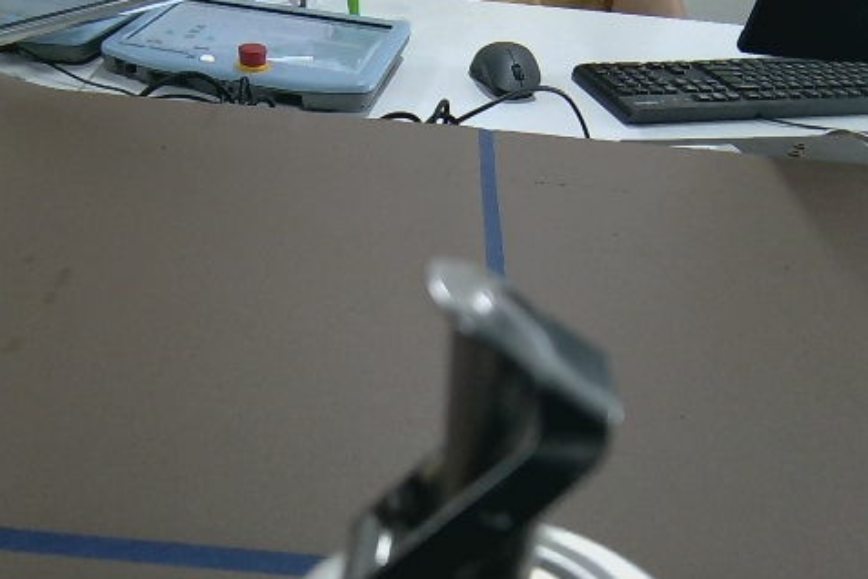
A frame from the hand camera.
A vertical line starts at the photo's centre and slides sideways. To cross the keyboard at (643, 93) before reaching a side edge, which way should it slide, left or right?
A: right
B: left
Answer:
A
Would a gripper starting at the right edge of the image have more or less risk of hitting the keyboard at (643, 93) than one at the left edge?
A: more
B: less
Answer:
A
